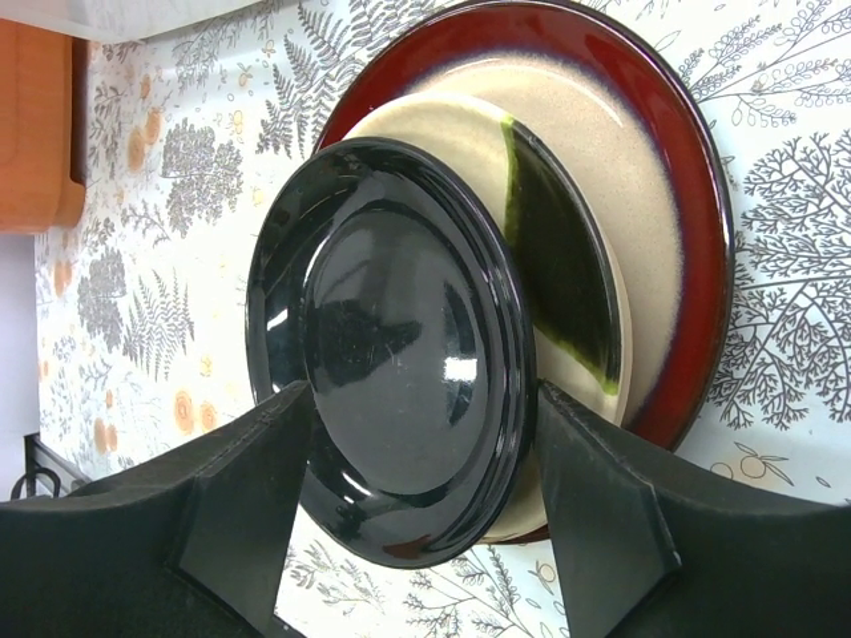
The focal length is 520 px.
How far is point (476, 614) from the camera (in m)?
0.227
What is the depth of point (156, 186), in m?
0.433
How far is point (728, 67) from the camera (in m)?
0.156
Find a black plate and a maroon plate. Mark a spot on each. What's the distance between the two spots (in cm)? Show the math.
Black plate: at (386, 299), depth: about 17.5 cm
Maroon plate: at (568, 32), depth: about 17.1 cm
Gap in the image plane: about 10.7 cm
Depth gap = 17.5 - 17.1 = 0.4 cm
Total distance = sqrt(gap in the image plane^2 + depth gap^2) = sqrt(10.7^2 + 0.4^2) = 10.7 cm
